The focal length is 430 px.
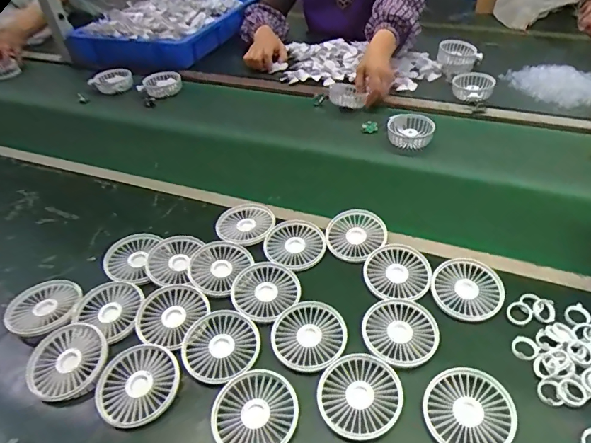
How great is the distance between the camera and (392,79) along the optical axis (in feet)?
3.041

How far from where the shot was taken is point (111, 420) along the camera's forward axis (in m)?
0.454

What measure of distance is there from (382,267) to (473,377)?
0.573ft

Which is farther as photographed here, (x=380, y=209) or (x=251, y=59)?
(x=251, y=59)

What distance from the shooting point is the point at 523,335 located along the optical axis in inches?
18.65

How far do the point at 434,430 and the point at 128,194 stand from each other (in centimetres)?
57.5

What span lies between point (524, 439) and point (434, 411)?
8.5cm

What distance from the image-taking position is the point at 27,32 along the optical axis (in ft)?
3.166

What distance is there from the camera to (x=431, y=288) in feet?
1.739

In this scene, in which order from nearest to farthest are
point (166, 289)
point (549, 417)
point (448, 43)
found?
1. point (549, 417)
2. point (166, 289)
3. point (448, 43)

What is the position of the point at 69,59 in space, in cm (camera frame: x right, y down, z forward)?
(-52.9, -38.1, 104.0)

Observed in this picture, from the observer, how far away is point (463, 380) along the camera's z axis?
441 mm

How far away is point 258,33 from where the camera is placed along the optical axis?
107.6 centimetres

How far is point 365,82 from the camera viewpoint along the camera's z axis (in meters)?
0.911

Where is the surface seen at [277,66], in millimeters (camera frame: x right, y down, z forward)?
(-42, -386, 1068)

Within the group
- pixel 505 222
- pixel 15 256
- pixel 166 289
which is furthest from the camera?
pixel 505 222

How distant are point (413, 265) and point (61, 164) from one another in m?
0.634

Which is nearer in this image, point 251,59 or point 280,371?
point 280,371

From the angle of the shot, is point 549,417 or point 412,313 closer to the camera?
point 549,417

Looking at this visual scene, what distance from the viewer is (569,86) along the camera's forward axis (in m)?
0.855

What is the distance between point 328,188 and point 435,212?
0.196 m

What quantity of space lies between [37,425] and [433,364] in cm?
42.6

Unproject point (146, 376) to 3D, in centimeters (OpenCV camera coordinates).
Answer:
(-16.1, 17.0, 47.9)
